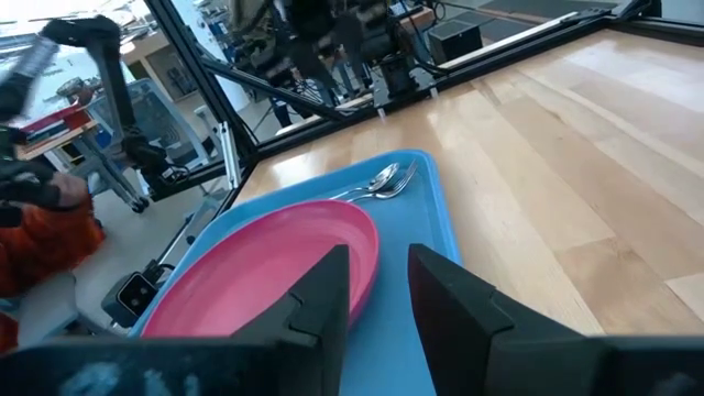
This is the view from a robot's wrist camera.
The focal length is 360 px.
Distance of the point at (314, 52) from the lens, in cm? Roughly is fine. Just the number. 43
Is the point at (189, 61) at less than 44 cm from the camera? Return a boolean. false
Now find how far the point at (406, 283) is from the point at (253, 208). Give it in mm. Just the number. 309
